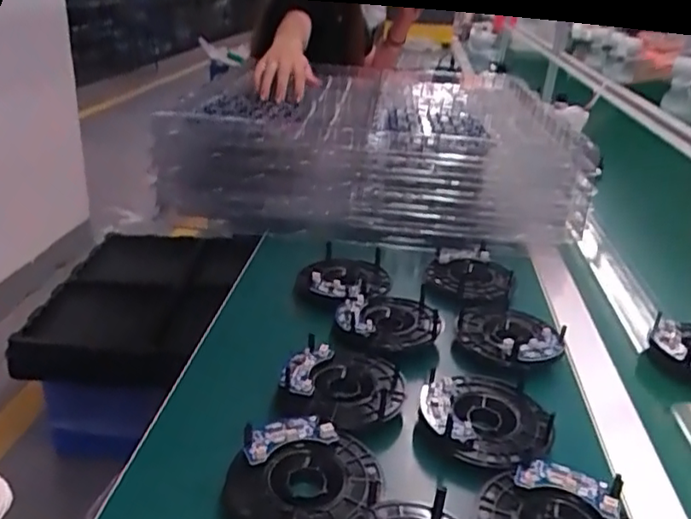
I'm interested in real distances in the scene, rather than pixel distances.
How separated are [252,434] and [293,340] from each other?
0.137 metres

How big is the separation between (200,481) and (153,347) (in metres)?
0.795

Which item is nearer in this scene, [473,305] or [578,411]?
[578,411]

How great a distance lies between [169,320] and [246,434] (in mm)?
918

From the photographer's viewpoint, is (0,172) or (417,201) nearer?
(417,201)

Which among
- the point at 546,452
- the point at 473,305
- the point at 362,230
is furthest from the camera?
the point at 362,230

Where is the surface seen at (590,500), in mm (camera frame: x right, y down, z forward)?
(160, 157, 391)

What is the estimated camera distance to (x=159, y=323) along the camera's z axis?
125.3 centimetres

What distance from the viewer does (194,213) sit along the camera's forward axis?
0.801 m

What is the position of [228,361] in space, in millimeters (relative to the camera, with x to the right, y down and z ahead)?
(-96, 84, 494)

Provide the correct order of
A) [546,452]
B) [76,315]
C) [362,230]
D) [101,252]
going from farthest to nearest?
[101,252] → [76,315] → [362,230] → [546,452]

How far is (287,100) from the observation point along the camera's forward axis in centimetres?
93.8

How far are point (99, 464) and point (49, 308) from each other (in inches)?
13.63

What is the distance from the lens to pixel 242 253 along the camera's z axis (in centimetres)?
145.6

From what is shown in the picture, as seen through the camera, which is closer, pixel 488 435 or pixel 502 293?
pixel 488 435

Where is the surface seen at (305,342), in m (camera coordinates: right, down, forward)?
(-0.035, 0.074, 0.532)

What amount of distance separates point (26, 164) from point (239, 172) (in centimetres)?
122.0

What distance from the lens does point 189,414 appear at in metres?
0.437

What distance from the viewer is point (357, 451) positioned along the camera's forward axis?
0.425 metres

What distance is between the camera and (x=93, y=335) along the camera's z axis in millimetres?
1212

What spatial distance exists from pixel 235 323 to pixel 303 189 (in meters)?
0.247

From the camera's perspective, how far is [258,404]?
0.454 metres

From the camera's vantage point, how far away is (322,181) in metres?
0.724
